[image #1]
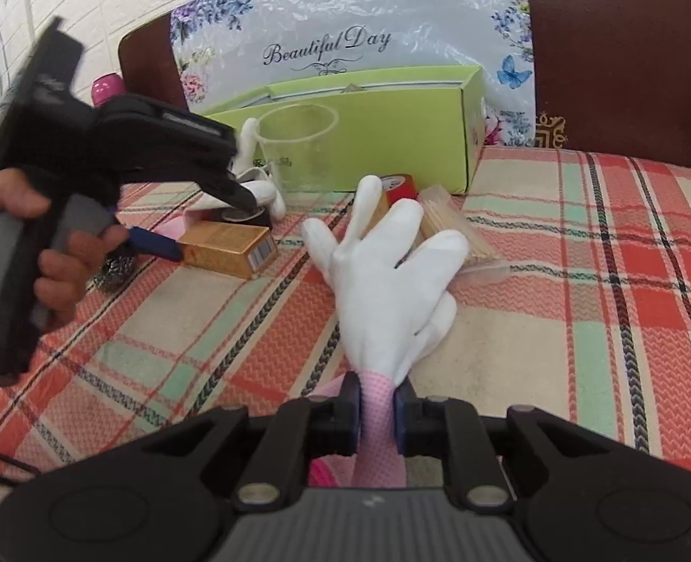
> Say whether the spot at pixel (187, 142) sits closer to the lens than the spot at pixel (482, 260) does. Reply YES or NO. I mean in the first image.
YES
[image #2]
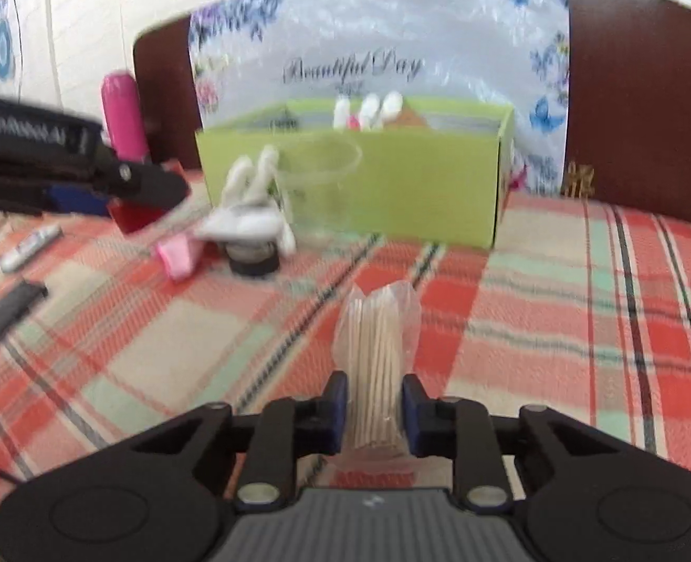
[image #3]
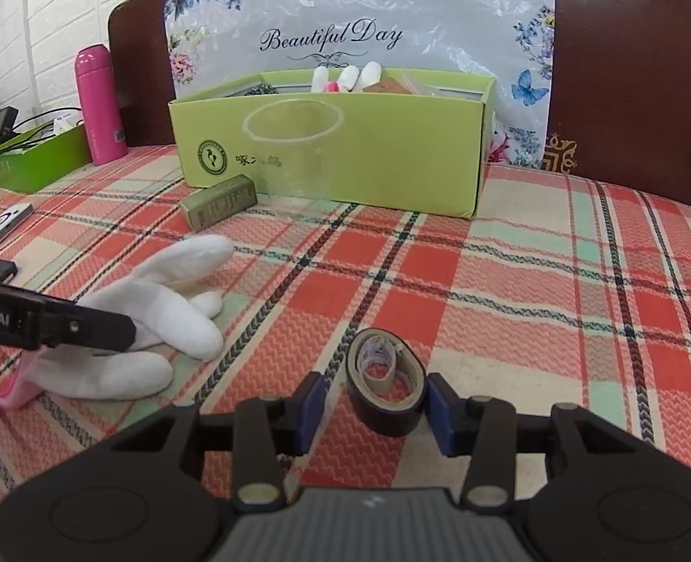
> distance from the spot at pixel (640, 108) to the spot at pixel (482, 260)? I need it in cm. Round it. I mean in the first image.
30 centimetres
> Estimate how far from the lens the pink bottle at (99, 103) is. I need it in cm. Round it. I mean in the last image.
47 centimetres
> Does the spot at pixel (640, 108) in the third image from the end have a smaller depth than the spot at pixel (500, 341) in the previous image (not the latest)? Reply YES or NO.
NO
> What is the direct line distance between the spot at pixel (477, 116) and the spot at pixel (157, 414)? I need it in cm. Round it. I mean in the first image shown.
34 centimetres
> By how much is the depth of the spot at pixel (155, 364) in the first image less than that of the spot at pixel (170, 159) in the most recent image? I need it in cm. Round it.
24 centimetres
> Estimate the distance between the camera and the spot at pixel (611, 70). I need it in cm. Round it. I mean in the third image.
28 centimetres
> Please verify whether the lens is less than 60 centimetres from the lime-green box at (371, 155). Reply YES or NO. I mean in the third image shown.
YES
